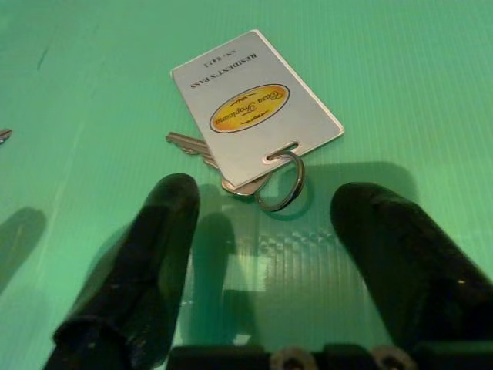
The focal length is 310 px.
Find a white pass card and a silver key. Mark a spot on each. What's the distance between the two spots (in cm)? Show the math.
White pass card: pixel (254, 104), depth: about 13.7 cm
Silver key: pixel (189, 143), depth: about 13.6 cm
Offset in the image plane: about 3.3 cm
Depth offset = 13.7 - 13.6 = 0.1 cm
Straight-line distance = sqrt(offset in the image plane^2 + depth offset^2) = sqrt(3.3^2 + 0.1^2) = 3.3 cm
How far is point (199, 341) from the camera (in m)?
0.100
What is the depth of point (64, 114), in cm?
17.5
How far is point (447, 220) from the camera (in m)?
0.100
